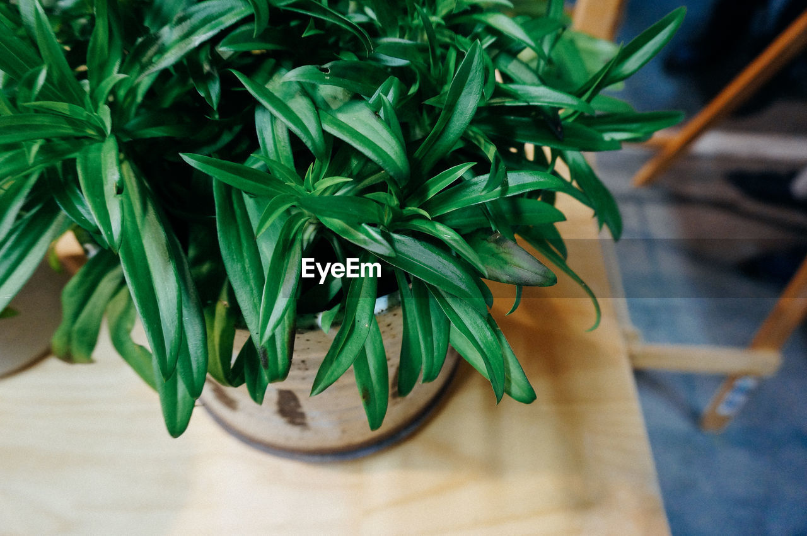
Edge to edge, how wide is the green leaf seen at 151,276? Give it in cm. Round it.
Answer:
about 2 cm
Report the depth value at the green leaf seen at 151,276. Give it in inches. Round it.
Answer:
about 11 in
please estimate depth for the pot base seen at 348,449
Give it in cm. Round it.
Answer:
about 42 cm
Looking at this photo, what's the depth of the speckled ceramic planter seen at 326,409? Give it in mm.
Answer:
about 374 mm
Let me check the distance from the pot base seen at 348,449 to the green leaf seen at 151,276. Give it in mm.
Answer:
about 189 mm
